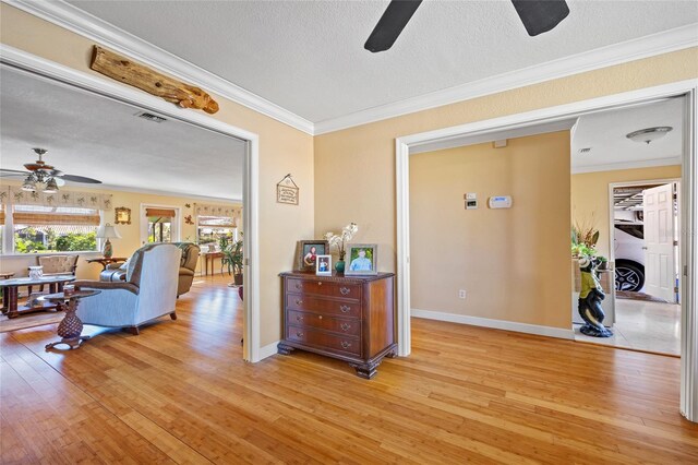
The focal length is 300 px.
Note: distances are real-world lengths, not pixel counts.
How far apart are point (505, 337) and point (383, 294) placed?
1688 millimetres

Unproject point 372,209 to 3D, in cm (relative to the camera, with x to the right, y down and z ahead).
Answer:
(24, -24, 316)

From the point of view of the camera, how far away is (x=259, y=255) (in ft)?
9.50

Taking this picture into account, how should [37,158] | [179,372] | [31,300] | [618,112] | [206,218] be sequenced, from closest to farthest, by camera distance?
[179,372], [618,112], [31,300], [37,158], [206,218]

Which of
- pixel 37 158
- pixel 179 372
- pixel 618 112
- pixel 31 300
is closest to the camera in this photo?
pixel 179 372

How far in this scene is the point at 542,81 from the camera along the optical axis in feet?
7.83

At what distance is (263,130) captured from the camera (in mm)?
2984

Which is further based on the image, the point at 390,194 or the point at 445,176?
the point at 445,176

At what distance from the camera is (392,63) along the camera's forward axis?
2.31m

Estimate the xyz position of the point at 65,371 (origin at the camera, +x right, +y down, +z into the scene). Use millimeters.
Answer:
(-2516, 1236, 2699)

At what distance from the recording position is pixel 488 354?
296 centimetres

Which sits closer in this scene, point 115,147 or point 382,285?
point 382,285

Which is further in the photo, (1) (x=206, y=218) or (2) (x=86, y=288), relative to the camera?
(1) (x=206, y=218)

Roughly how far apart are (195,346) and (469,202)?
12.1 ft

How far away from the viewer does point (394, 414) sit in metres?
1.98

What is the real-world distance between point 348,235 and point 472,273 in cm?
188

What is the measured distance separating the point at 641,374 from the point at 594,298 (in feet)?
3.92

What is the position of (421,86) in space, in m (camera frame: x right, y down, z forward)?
(0.64, -1.28, 2.68)

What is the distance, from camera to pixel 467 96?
8.77 ft

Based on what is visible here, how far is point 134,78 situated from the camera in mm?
2014

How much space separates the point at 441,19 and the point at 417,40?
23 centimetres

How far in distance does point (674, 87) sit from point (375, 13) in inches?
79.0

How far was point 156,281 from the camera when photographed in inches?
159
